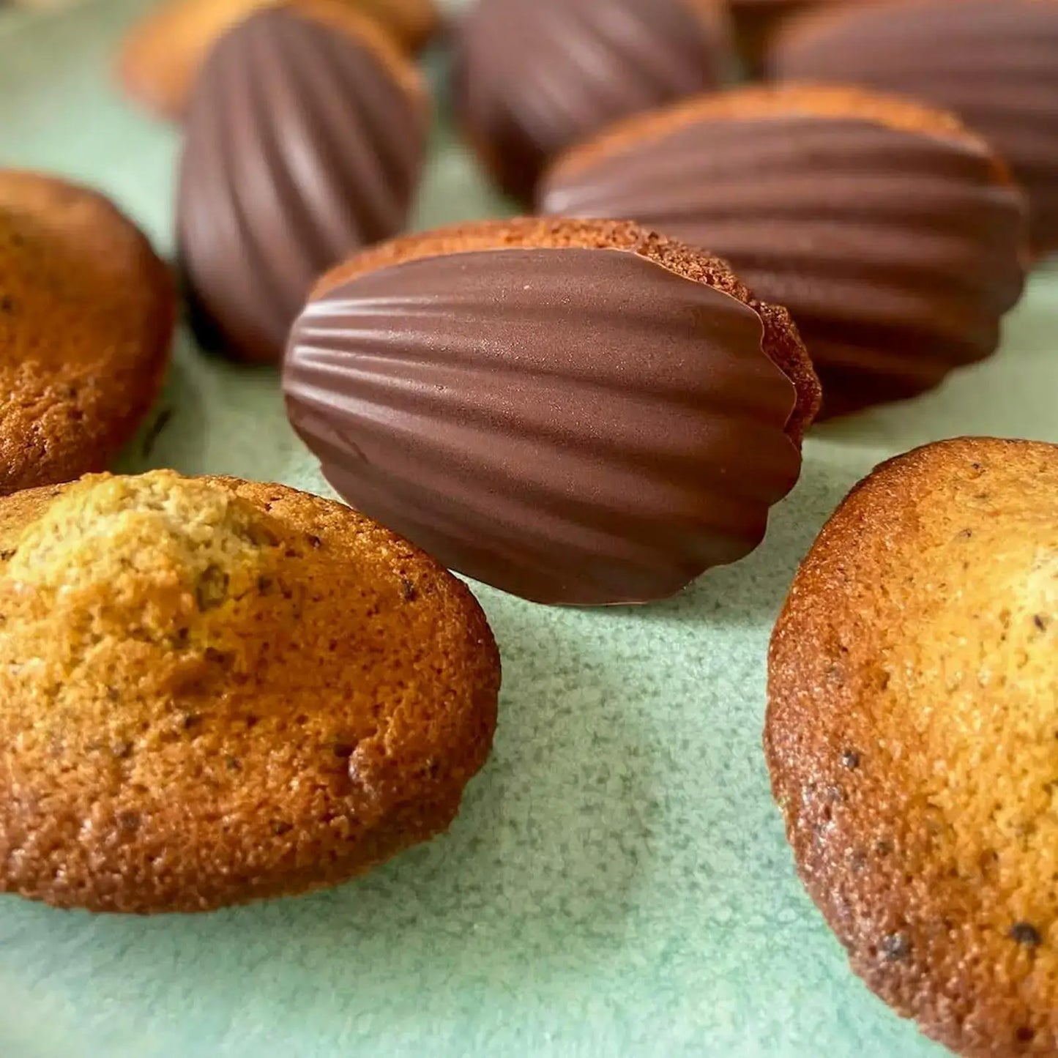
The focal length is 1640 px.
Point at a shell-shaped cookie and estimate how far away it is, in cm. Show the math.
Position in the image: (551, 416)
Endpoints: (289, 365), (796, 463)
Span in pixels = sqrt((796 - 289)^2 + (463 - 365)^2) = 516 px
True span ≈ 7.0 cm
Depth = focal length * true span / span in pixels = 1640 * 7.0 / 516 = 22.2 cm
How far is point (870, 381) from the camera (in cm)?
24.9
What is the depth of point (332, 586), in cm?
20.9
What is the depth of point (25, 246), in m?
0.24
